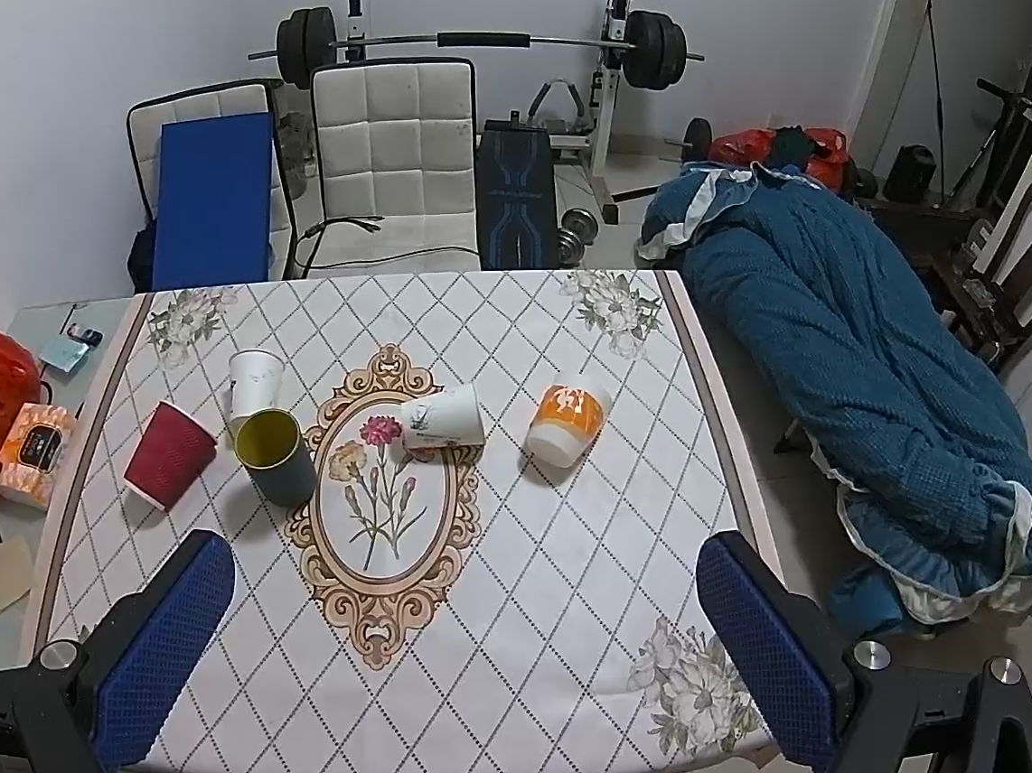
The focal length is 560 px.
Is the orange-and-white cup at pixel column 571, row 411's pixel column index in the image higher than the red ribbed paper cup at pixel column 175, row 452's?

Yes.

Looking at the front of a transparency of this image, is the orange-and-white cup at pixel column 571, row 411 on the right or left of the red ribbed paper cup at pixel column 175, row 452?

Right.

